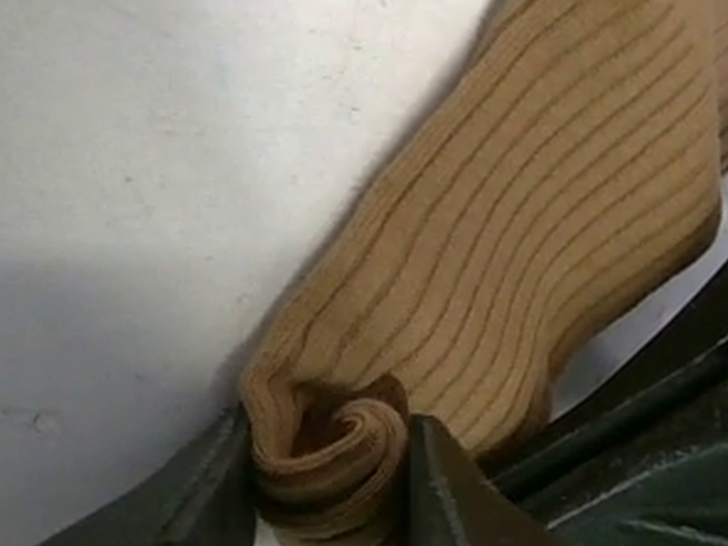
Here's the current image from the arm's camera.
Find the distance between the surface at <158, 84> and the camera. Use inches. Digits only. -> 5.0
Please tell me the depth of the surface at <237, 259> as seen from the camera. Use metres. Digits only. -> 0.144
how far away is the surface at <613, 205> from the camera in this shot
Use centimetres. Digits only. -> 18.8
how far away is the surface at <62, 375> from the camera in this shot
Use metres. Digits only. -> 0.128
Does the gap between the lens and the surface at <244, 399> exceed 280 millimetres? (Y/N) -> N.
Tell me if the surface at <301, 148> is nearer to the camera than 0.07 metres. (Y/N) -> N.
